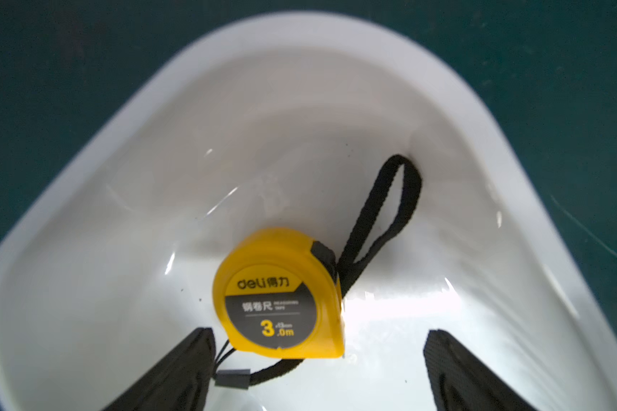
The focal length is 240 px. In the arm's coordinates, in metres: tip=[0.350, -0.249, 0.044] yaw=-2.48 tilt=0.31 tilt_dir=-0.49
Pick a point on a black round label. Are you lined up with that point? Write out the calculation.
Black round label: at (275, 318)
Going straight down, the gripper lands at: (322, 335)
Error right in the image: about -0.020 m
Error up in the image: about 0.005 m
Image right, in the arm's axes = (cos(yaw), sin(yaw)) = (cos(-2.48), sin(-2.48)) = (-0.789, -0.614)
Image up, in the arm's axes = (-sin(yaw), cos(yaw)) = (0.614, -0.789)
Move = error right * image right + error up * image up = -0.020 * (-0.789, -0.614) + 0.005 * (0.614, -0.789) = (0.019, 0.008) m
Goal = tip + move = (0.350, -0.249) + (0.019, 0.008) = (0.369, -0.241) m
Distance to move = sqrt(0.019^2 + 0.008^2) = 0.021 m
Lined up (within 0.02 m)? 0.021 >= 0.02, so no
